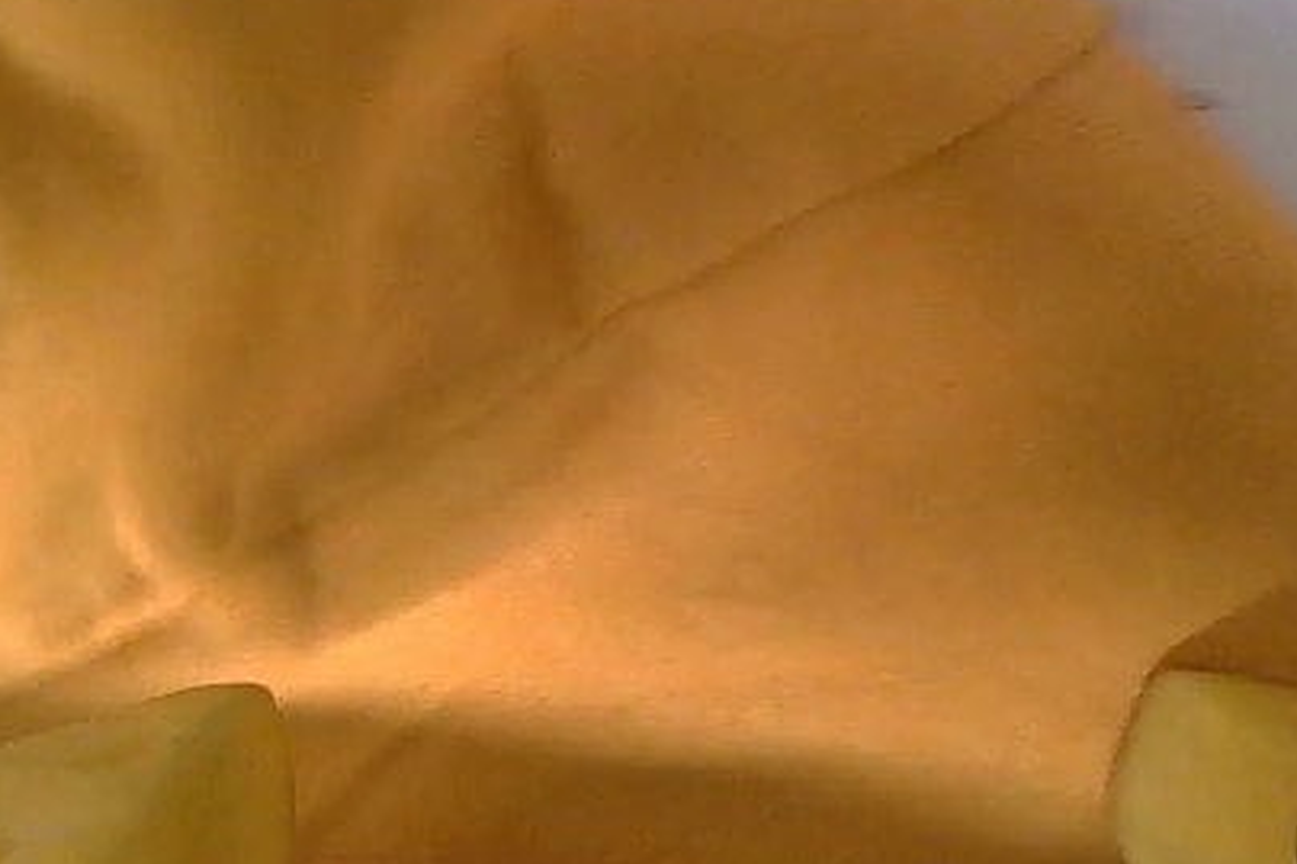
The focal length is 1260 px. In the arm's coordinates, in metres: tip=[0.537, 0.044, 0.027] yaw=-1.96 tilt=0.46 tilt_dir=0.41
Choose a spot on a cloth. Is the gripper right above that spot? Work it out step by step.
Cloth: pixel (396, 187)
Where the gripper would land: (749, 710)
Offset right in the picture ≈ -0.028 m
Offset up in the picture ≈ 0.040 m
Picture right, in the arm's axes = (cos(yaw), sin(yaw)) = (cos(-1.96), sin(-1.96)) = (-0.379, -0.925)
Picture up, in the arm's axes = (-sin(yaw), cos(yaw)) = (0.925, -0.379)
Move = offset right × picture right + offset up × picture up = -0.028 × (-0.379, -0.925) + 0.040 × (0.925, -0.379) = (0.048, 0.011) m
Target = tip + move = (0.537, 0.044) + (0.048, 0.011) = (0.585, 0.055) m
Distance to move = √(0.048² + 0.011²) = 0.049 m
Lined up (within 0.02 m)? 0.049 ≥ 0.02, so no
